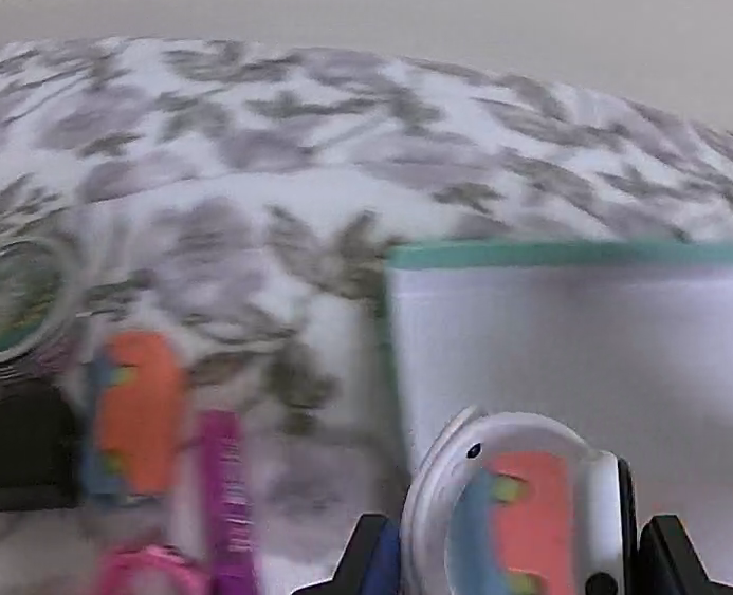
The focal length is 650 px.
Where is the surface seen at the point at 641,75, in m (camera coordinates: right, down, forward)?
(0.180, -0.157, 0.399)

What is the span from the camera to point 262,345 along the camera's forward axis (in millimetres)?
281

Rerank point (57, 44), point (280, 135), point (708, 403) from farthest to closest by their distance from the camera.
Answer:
point (57, 44) → point (280, 135) → point (708, 403)

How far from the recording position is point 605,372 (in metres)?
0.28

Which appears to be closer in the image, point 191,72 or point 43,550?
point 43,550

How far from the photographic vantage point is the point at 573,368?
0.28 metres

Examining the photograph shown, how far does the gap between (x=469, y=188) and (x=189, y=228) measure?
0.15 meters

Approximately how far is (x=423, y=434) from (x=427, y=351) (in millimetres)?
40

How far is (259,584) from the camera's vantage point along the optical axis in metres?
0.22

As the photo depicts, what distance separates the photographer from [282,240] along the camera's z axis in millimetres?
316

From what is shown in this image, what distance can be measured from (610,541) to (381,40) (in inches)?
15.00

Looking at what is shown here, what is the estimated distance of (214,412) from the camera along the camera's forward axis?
0.25m

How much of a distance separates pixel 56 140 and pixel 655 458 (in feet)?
1.23

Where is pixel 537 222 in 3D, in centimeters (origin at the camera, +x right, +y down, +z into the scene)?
(8.8, -4.0, 32.9)

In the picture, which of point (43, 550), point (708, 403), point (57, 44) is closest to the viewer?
point (43, 550)

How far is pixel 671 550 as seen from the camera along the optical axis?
0.09 m

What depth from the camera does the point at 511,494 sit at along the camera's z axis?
22.1 centimetres

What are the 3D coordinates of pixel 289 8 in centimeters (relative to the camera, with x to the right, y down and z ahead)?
(-5.9, -19.2, 40.5)

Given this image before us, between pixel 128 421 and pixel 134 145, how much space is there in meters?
0.19

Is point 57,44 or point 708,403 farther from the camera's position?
point 57,44

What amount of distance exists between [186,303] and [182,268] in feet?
0.07

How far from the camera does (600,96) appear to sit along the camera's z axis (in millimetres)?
402

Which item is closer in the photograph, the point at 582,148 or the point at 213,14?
the point at 582,148
